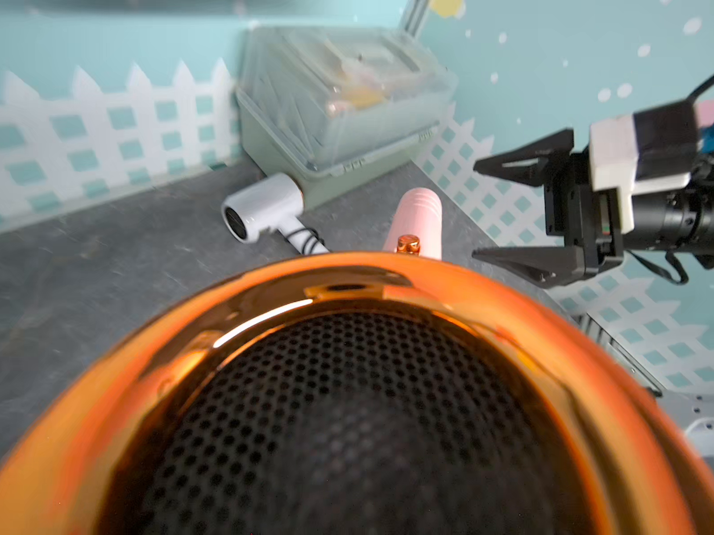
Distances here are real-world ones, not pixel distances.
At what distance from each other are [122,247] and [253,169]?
25.4cm

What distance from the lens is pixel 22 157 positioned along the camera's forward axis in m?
0.37

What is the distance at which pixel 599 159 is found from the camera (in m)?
0.18

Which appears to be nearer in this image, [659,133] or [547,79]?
[659,133]

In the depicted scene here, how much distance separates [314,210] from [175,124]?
0.26 metres

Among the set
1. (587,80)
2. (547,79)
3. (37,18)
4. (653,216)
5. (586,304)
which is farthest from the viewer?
(586,304)

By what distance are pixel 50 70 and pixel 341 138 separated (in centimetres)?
34.7

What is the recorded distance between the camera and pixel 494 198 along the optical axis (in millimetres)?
743

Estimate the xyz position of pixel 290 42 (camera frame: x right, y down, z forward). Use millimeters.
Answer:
(-97, -310, 431)

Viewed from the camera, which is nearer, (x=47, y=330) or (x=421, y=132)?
(x=47, y=330)

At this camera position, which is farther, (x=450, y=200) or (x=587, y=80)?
(x=450, y=200)

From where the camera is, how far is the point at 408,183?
738 millimetres

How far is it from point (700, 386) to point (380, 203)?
76.7 centimetres

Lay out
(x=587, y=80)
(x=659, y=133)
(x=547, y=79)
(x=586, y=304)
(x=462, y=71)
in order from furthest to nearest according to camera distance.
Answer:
(x=586, y=304)
(x=462, y=71)
(x=547, y=79)
(x=587, y=80)
(x=659, y=133)

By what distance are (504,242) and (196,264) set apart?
2.321ft

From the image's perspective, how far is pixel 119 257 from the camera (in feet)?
1.33

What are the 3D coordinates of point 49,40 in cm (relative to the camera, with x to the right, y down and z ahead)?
(-33.1, -22.9, 31.5)

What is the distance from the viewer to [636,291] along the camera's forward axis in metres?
0.64

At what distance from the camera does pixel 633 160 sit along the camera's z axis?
0.17m

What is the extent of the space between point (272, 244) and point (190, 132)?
22.9 centimetres

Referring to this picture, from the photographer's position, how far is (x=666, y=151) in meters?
0.16

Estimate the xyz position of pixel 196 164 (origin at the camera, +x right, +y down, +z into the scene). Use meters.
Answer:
(-0.300, -0.182, 0.554)

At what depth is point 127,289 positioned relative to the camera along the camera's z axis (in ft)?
1.28
